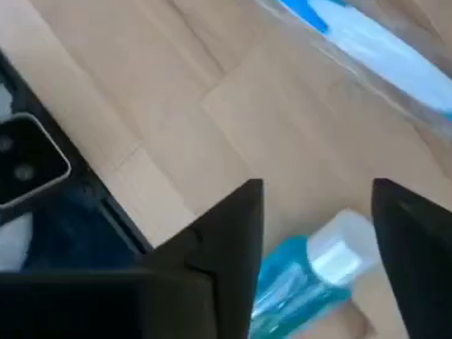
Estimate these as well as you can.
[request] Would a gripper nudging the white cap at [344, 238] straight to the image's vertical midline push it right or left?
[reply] left
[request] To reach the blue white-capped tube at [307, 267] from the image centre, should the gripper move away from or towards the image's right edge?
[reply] towards
